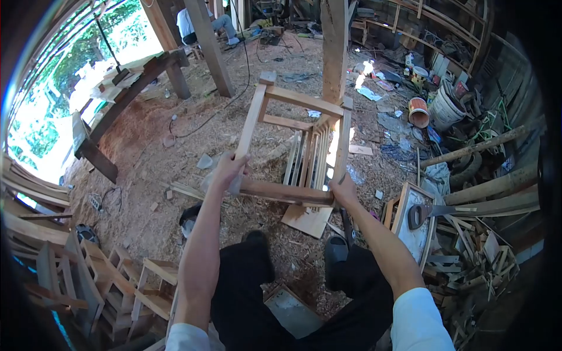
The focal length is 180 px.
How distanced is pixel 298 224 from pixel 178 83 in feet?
4.555

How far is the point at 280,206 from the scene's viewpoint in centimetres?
84.4

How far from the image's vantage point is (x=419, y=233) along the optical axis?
53.4 cm

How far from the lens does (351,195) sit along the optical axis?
442mm

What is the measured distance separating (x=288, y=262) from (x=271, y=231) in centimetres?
16.8

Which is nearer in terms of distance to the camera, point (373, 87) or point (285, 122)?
point (285, 122)

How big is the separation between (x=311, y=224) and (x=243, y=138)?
0.511m

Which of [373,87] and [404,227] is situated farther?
[373,87]

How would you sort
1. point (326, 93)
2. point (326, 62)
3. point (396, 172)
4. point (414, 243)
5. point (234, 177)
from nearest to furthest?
point (234, 177)
point (414, 243)
point (326, 62)
point (326, 93)
point (396, 172)

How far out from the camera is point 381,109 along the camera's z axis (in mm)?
1173

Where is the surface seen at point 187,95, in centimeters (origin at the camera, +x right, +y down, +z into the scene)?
(-75.0, -67.5, 126.9)

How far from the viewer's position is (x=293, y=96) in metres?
0.541

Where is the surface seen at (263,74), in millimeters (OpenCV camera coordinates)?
(-41, -323, 507)

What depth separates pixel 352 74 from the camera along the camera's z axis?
145.1 cm

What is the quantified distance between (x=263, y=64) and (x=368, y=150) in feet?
4.522

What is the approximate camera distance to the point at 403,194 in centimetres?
63.8

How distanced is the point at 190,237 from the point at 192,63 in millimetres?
2496

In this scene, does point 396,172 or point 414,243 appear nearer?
point 414,243

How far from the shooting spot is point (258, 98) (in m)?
0.514

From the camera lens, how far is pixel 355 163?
96.6 cm

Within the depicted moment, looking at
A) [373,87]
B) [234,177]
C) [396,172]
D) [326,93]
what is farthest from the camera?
[373,87]

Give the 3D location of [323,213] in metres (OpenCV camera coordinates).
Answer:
(0.214, 0.172, 0.796)

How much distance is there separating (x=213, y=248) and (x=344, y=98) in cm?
58.4
